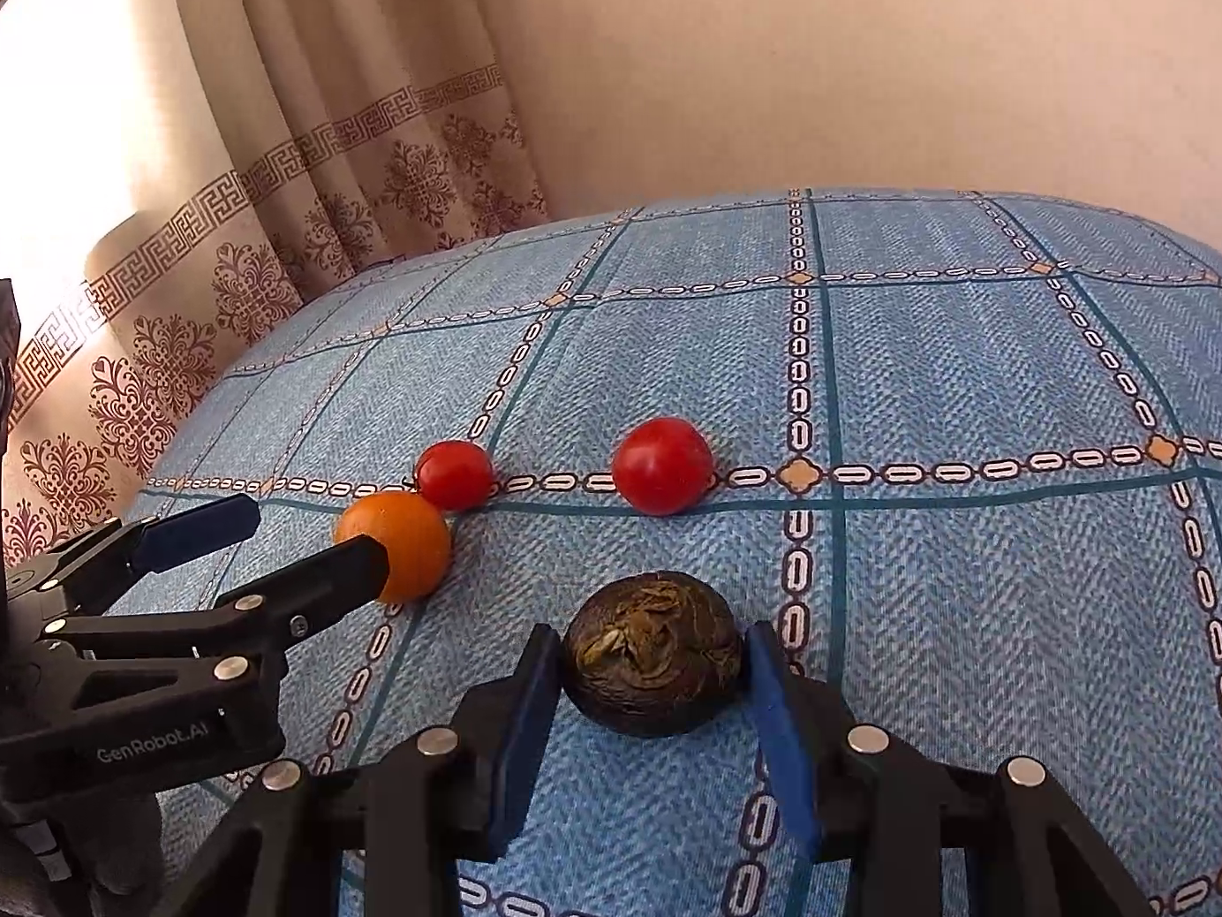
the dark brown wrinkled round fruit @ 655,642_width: 3.7 cm.
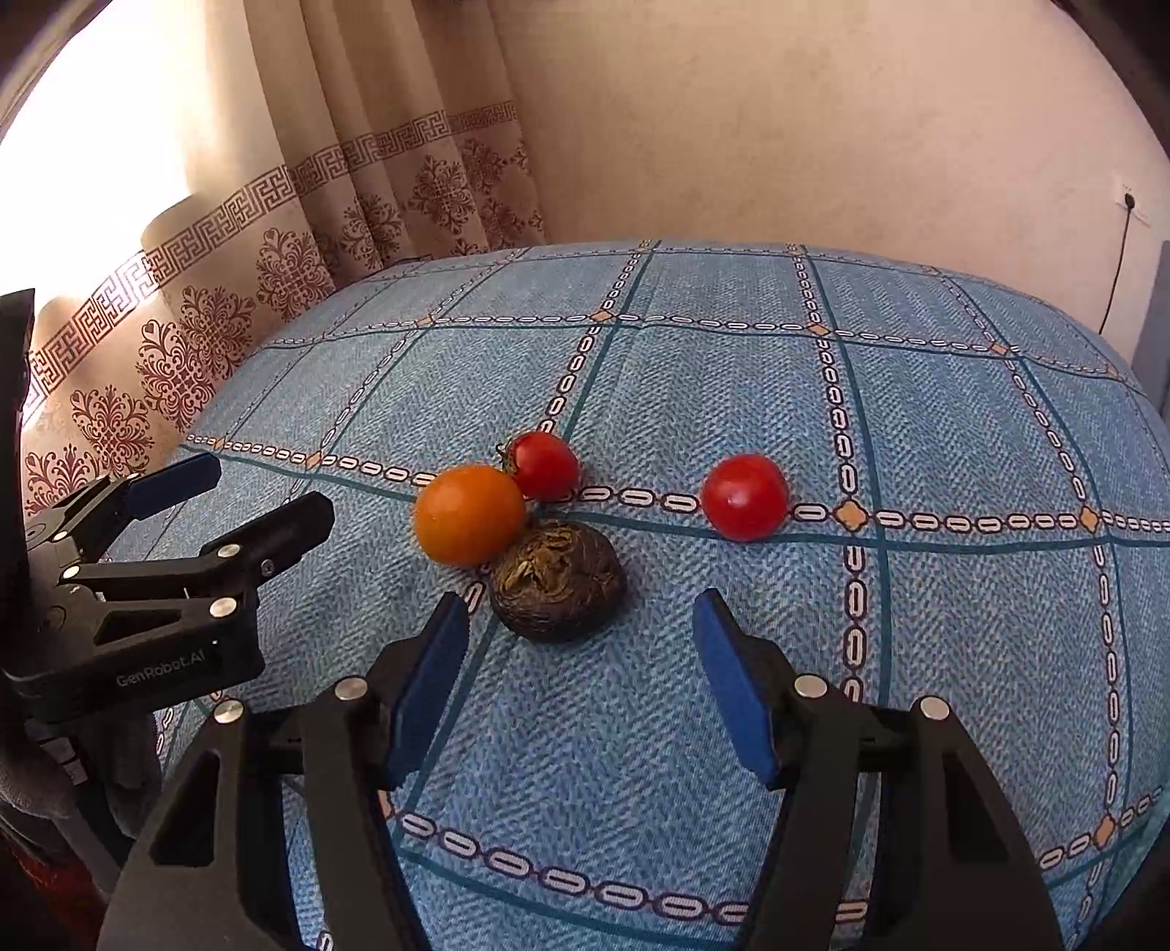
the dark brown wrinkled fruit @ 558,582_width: 4.0 cm.
